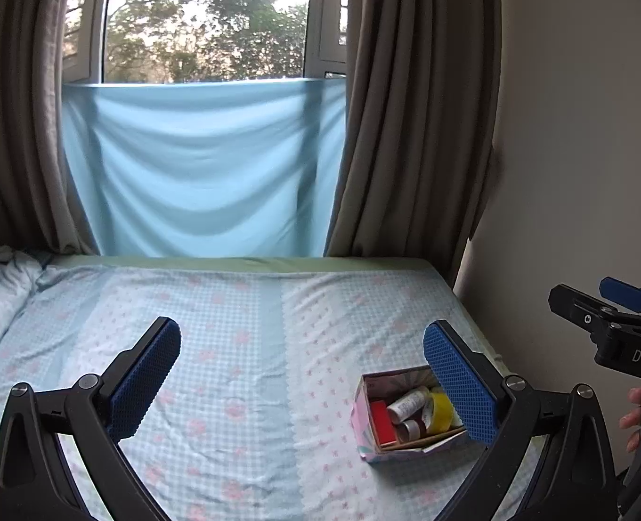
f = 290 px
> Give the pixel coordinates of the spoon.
spoon not visible
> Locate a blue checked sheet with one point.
x=233, y=327
